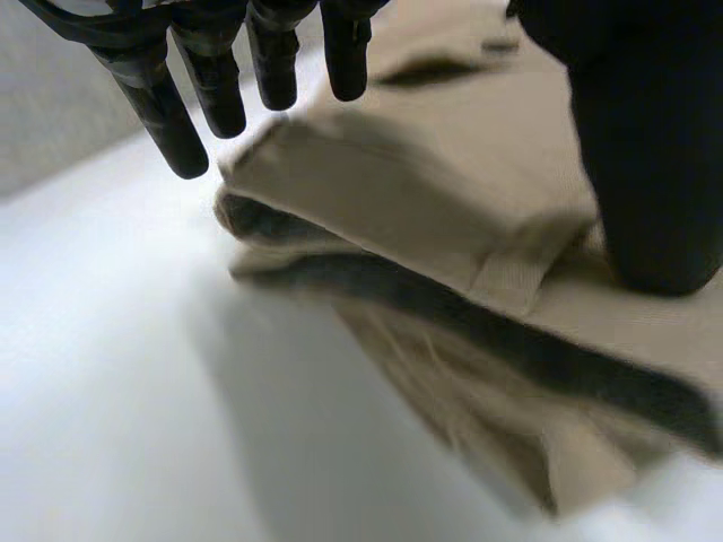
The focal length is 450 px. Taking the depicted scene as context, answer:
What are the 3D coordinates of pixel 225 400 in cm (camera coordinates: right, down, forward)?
(-5.1, 4.7, 16.6)

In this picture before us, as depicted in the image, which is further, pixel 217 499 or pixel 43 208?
pixel 43 208

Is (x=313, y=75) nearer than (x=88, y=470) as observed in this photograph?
No

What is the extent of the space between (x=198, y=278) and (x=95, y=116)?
39.9 cm

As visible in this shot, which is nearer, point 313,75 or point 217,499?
point 217,499

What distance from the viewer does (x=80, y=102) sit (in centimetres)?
49.4

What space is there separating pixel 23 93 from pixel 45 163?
73mm

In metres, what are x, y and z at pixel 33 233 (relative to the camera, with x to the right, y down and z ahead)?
(-0.279, -0.035, 0.373)

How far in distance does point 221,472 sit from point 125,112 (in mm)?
516

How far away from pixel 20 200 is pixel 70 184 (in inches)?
2.57

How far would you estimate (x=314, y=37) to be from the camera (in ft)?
2.027

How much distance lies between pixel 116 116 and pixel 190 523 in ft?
1.722

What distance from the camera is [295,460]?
14.2cm

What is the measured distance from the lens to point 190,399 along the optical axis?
17.0cm

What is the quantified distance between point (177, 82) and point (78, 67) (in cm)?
10.3

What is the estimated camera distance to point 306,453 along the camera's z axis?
0.143m

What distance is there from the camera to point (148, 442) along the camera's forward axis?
6.30 inches

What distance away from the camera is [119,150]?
509 millimetres

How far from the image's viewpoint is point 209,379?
17.5 centimetres

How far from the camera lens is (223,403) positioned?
0.165 meters

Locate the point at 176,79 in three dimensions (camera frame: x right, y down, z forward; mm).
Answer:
(-227, -239, 538)
